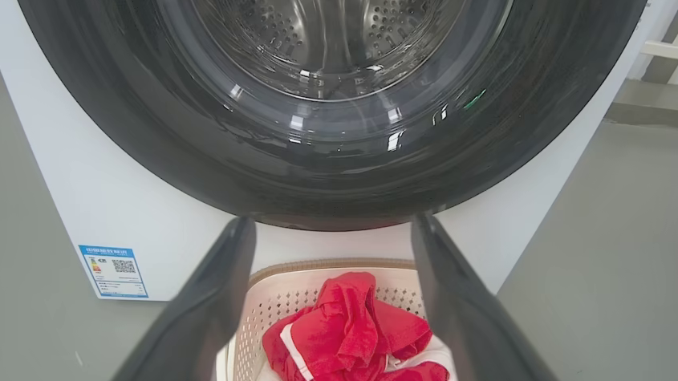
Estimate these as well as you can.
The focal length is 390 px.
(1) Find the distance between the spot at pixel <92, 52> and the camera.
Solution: Approximately 12.1 in.
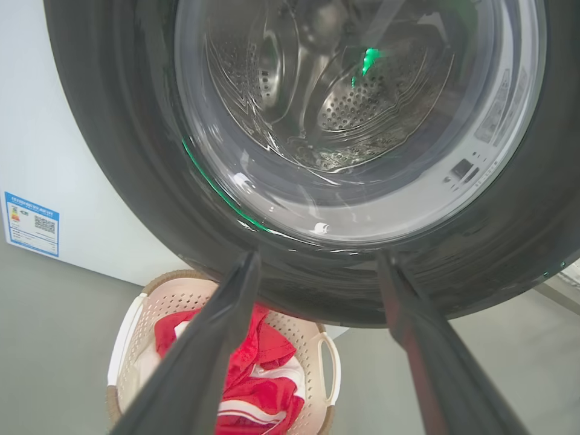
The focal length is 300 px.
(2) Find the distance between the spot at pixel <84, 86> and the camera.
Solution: Approximately 10.8 in.
